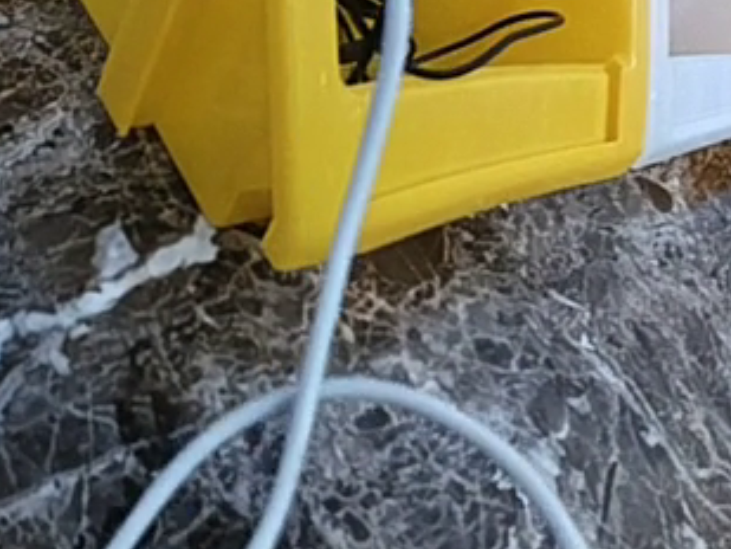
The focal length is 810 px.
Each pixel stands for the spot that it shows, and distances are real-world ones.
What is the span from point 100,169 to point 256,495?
0.07 m

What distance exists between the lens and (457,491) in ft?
0.49

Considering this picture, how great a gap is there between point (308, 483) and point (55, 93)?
0.10 m

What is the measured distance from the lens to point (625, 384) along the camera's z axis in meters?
0.19

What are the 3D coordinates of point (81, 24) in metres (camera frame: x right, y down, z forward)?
(-0.067, -0.060, 0.179)

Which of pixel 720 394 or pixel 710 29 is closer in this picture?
pixel 720 394

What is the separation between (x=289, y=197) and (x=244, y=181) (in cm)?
2.5

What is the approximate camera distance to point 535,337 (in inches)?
7.40

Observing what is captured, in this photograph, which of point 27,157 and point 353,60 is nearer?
point 27,157

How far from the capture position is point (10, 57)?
16.1 cm

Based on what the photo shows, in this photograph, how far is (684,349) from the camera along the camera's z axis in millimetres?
216

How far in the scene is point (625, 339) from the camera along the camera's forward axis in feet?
0.67

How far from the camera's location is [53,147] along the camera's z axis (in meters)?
0.15

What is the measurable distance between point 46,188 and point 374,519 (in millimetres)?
87

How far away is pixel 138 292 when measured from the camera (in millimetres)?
142

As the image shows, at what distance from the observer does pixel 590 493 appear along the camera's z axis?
166mm

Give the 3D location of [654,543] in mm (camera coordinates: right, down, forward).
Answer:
(65, 59, 166)

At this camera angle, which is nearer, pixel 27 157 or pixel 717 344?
pixel 27 157

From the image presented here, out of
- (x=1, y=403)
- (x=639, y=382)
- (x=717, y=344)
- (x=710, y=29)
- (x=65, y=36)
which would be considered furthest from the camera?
(x=710, y=29)

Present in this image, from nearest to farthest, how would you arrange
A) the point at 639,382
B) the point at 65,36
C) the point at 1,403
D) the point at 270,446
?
the point at 1,403 < the point at 270,446 < the point at 65,36 < the point at 639,382

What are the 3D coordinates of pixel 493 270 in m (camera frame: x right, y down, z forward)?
(0.031, -0.001, 0.195)

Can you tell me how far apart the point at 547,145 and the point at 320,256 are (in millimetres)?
68

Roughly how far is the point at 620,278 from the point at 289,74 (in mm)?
136
